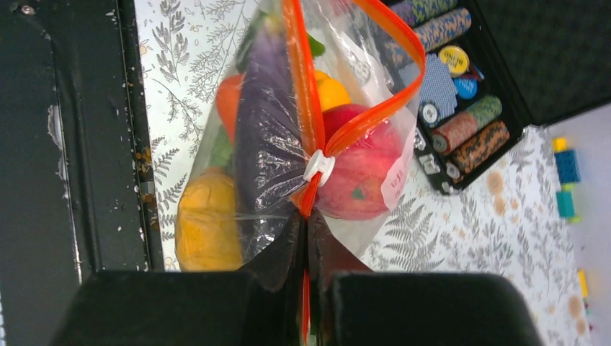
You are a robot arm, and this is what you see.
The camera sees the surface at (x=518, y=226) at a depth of 21.4 in.
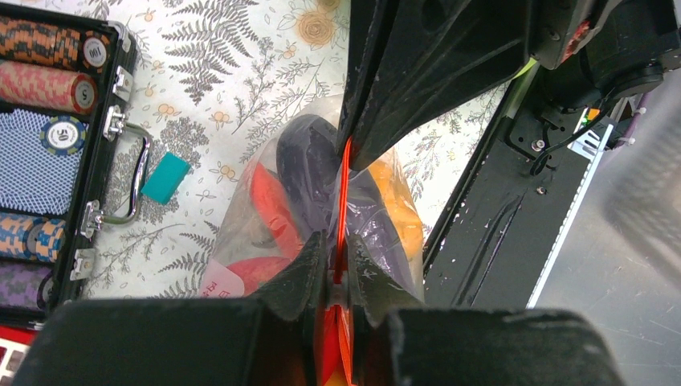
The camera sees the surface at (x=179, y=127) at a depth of 14.8 in.
